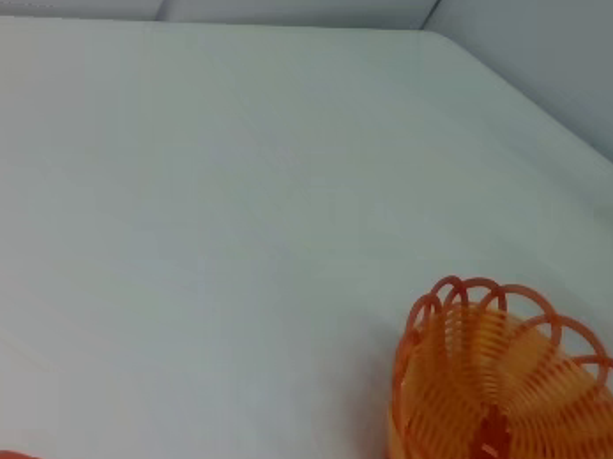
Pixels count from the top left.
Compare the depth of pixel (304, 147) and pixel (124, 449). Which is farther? Pixel (304, 147).
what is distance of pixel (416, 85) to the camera 85.9 cm.
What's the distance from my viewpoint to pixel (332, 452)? 43.3 cm.
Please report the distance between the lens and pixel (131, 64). 62.9 cm.
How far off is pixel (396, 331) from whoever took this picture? 53.5 cm.
